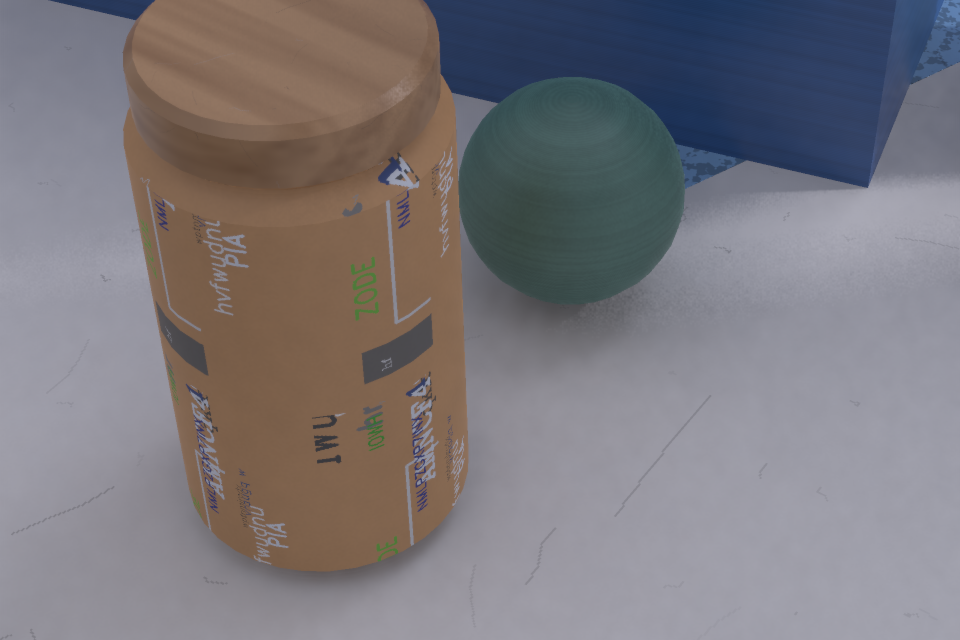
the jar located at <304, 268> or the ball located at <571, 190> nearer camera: jar
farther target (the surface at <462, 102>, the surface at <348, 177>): surface at <462, 102>
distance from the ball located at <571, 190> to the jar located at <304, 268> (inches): 4.3
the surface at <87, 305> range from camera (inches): 19.4
